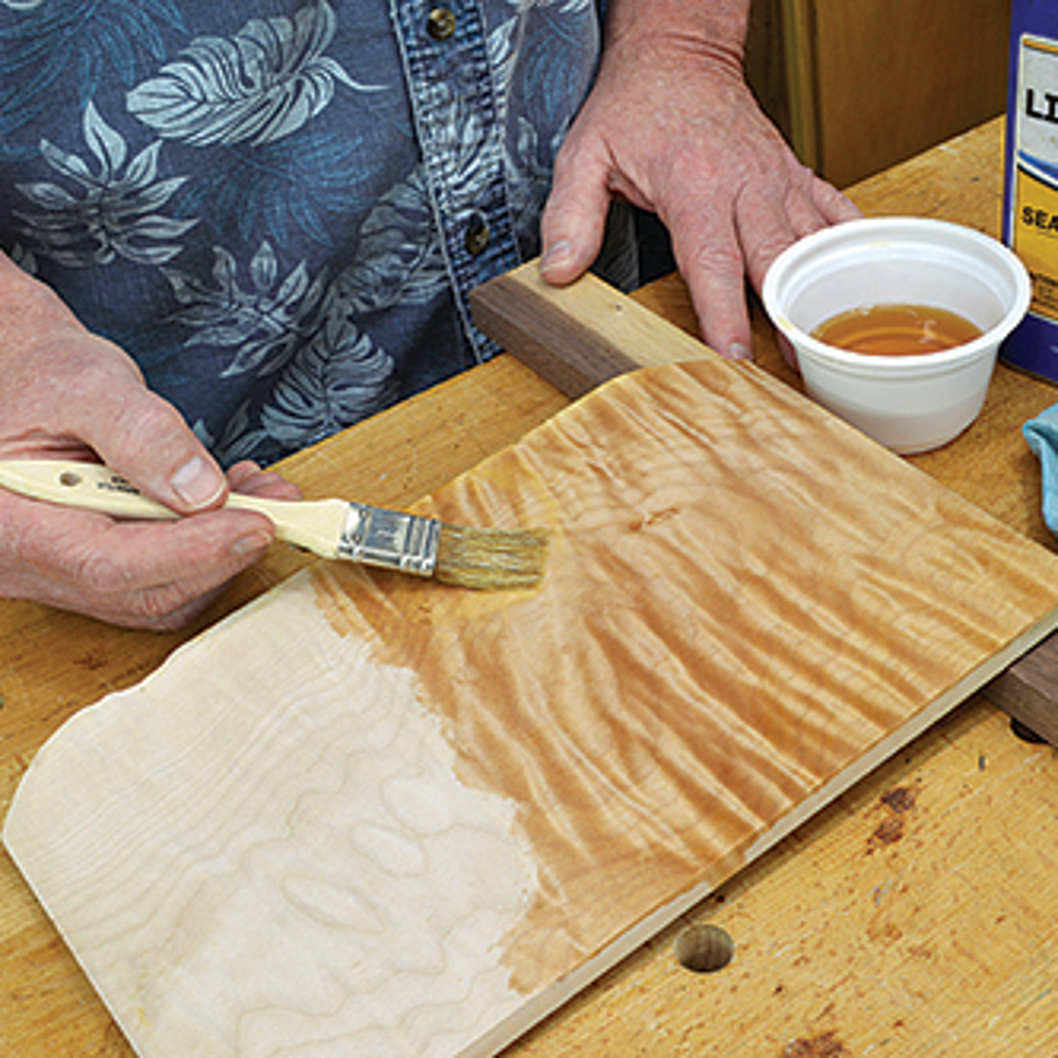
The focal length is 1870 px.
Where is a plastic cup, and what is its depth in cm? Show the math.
Position in the image: (897, 281)
Opposite edges: (767, 278), (996, 354)
Size in the image = sqrt((996 - 767)^2 + (354 - 278)^2) = 241 px
Actual size ≈ 9.0 cm
Distance from the camera = focal length * actual size / size in the image = 1870 * 9.0 / 241 = 69.8 cm
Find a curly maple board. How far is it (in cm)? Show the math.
Position in the image: (519, 735)
Opposite edges: (71, 945), (986, 516)
Size in the image = sqrt((986 - 71)^2 + (945 - 516)^2) = 1011 px
Actual size ≈ 31.5 cm
Distance from the camera = focal length * actual size / size in the image = 1870 * 31.5 / 1011 = 58.3 cm
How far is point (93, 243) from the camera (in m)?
0.776
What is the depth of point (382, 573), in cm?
64.3
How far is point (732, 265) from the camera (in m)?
0.765
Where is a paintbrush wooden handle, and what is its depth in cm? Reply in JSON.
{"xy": [131, 503], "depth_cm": 63.4}
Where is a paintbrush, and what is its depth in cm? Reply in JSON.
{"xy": [316, 525], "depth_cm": 63.4}
